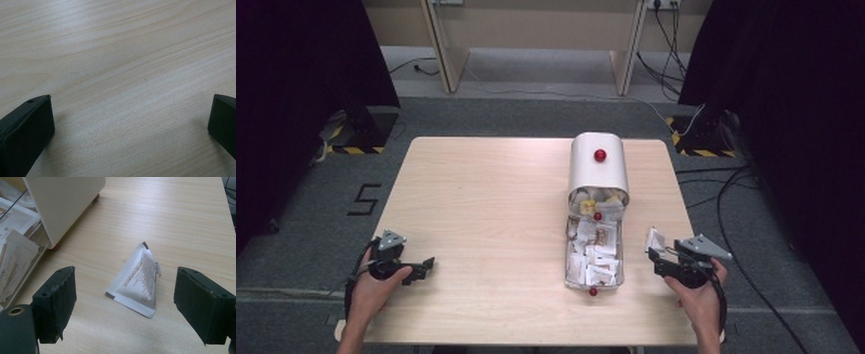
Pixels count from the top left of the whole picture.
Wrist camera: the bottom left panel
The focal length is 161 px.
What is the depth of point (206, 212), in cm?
23.7
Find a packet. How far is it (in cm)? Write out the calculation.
Pixel: (137, 282)
Opposite edges: (128, 306), (155, 260)
Apparent size = sqrt((155 - 128)^2 + (306 - 260)^2) = 53 px
Real size ≈ 4.9 cm
Depth = focal length * real size / apparent size = 161 * 4.9 / 53 = 14.9 cm
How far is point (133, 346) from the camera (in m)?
0.129
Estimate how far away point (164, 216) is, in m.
0.235
